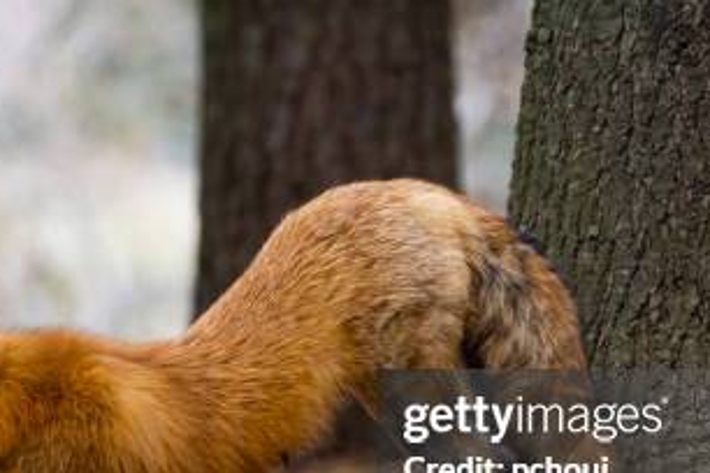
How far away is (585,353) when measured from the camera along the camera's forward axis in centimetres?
1162

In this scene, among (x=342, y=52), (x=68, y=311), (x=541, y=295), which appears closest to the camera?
(x=541, y=295)

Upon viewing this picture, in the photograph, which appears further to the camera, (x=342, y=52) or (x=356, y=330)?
(x=342, y=52)

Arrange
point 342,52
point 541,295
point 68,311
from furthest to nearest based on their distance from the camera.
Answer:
point 68,311 > point 342,52 > point 541,295

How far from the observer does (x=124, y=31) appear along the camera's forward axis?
122ft

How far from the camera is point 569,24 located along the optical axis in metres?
11.8

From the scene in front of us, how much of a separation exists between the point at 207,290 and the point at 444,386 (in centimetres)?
836

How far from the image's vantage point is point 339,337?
37.2 ft

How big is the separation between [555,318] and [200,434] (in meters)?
1.12

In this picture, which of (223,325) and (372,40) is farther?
(372,40)

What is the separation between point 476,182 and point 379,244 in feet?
74.9

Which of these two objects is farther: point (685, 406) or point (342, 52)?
point (342, 52)

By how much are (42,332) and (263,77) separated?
7549mm

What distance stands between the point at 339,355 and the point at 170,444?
61 centimetres

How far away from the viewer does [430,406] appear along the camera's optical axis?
1132cm

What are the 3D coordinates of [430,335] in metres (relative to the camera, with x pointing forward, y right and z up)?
(11.22, 0.23, -0.30)

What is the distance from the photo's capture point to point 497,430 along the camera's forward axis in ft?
37.3

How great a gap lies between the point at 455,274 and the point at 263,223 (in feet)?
26.3

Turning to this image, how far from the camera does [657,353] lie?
11.6 metres

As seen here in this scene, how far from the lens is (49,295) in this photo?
28.1 metres

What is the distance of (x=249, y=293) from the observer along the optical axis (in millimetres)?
11705

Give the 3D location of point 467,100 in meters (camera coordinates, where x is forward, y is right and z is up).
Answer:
(34.06, 1.02, 1.23)

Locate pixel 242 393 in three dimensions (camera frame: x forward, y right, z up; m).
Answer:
(11.32, -0.34, -0.47)
